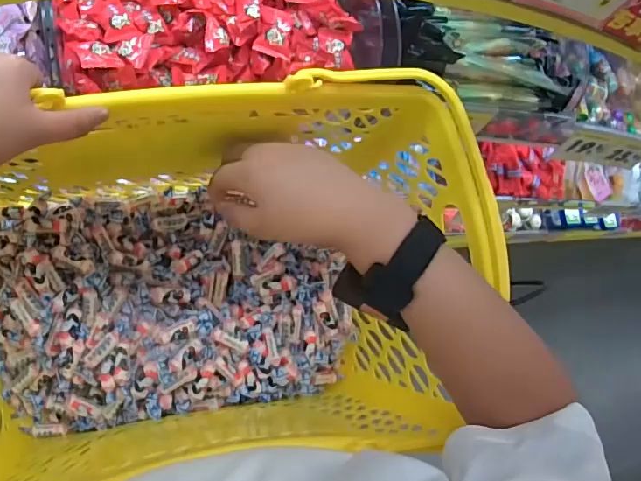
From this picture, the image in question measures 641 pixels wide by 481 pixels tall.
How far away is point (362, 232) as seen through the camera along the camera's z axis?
1.220 feet

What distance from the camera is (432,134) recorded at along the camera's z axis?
467 mm

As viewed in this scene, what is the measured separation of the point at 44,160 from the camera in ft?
1.267

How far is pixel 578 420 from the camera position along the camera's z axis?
32.0 cm

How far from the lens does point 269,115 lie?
419 mm

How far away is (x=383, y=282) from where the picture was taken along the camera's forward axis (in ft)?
1.233
